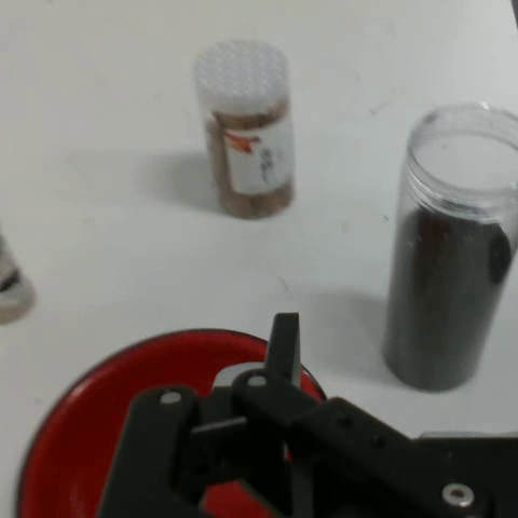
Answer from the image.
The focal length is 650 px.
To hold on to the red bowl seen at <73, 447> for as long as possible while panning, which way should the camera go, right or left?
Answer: Left
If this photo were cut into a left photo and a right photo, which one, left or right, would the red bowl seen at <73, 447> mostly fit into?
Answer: Left
